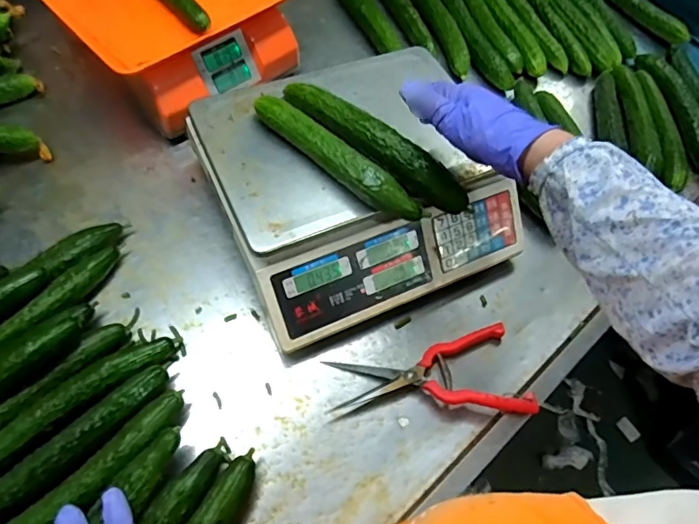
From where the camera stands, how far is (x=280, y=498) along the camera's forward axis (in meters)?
0.50

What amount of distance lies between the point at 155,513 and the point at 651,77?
0.92 meters

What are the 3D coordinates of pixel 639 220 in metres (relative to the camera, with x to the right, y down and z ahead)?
(0.211, -0.030, 0.365)

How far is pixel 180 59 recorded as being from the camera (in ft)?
2.12

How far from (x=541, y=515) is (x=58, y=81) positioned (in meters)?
0.82

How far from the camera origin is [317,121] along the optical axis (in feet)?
1.84

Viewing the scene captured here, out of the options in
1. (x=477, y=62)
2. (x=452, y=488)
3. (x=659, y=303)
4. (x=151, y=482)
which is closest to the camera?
(x=659, y=303)

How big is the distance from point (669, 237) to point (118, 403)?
0.50 metres

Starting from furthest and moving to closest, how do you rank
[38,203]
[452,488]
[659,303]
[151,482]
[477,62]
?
[477,62] > [38,203] > [452,488] > [151,482] > [659,303]

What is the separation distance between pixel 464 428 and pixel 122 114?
24.35 inches

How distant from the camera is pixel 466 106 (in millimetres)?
443

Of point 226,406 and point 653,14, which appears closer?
point 226,406

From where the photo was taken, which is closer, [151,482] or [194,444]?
[151,482]

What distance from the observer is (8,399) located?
48.0 cm

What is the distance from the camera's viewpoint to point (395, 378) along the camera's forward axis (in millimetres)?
554

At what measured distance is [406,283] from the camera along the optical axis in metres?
0.58

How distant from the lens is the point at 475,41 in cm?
81.5

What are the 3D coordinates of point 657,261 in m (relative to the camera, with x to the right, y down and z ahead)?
(0.219, -0.001, 0.356)

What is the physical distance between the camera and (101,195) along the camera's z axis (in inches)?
25.24

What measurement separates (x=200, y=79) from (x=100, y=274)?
0.941 ft

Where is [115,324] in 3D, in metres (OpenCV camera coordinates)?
(-0.254, 0.068, 0.543)

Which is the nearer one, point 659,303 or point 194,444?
point 659,303

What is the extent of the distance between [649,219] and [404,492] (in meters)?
0.34
